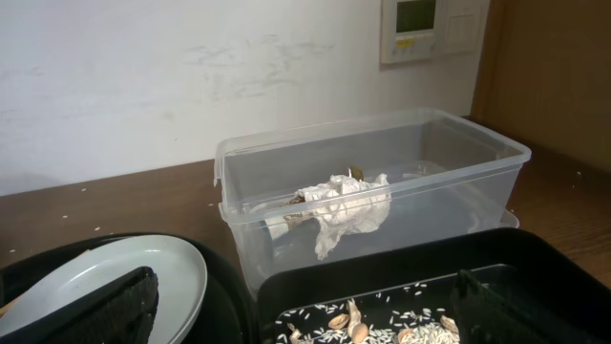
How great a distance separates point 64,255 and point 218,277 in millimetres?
205

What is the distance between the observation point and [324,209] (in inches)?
10.80

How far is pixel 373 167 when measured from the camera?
489 millimetres

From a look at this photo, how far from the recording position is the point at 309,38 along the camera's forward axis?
57.3cm

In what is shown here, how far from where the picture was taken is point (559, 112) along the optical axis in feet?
1.841

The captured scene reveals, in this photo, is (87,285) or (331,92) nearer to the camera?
(87,285)

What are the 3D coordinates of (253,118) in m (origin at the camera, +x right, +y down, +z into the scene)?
(-0.097, -0.103, 0.612)

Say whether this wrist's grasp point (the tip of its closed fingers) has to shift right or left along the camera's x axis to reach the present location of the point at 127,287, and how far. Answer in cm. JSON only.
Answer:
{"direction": "left", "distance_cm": 4.5}

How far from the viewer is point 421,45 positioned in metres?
0.633

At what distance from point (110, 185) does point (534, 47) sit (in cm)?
83.7

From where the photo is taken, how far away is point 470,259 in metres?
0.316

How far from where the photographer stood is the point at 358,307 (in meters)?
0.289

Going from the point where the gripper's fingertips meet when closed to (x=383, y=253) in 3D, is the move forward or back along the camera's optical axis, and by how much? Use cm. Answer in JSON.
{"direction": "forward", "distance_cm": 20.2}

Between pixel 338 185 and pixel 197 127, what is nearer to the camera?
pixel 338 185

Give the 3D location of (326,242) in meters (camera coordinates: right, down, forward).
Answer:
(0.023, 0.070, 0.306)

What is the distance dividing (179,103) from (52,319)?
55.4cm

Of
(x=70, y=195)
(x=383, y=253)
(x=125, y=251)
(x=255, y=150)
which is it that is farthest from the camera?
(x=70, y=195)

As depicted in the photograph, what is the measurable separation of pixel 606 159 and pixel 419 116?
12.73 inches

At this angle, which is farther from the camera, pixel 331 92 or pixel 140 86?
pixel 331 92

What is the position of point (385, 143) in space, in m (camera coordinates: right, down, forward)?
(0.126, -0.042, 0.475)

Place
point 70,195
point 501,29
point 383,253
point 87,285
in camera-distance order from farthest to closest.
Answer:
point 501,29, point 70,195, point 87,285, point 383,253

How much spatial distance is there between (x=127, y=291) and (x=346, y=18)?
600mm

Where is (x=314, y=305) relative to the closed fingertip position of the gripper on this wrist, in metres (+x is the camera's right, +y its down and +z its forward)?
(0.011, 0.092, 0.198)

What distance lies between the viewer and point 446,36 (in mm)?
640

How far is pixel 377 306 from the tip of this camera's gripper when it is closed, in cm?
22.6

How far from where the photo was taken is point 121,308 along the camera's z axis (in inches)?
3.04

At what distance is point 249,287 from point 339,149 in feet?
0.775
